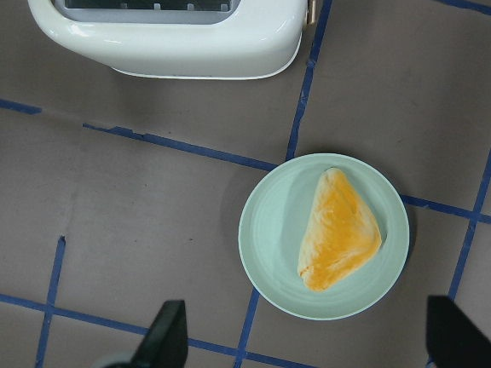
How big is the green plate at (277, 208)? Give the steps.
True span ≈ 20.1 cm
Opposite edges: (239, 236), (408, 236)
Apparent span = 408 - 239 = 169 px
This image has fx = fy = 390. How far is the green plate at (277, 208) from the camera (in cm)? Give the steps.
Distance = focal length × true span / apparent span = 390 × 20.1 / 169 = 46.4 cm
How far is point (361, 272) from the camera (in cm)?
48.0
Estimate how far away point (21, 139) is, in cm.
47.2
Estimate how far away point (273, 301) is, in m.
0.472
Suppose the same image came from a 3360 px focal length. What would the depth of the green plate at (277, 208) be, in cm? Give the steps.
Distance = focal length × true span / apparent span = 3360 × 20.1 / 169 = 399.6 cm
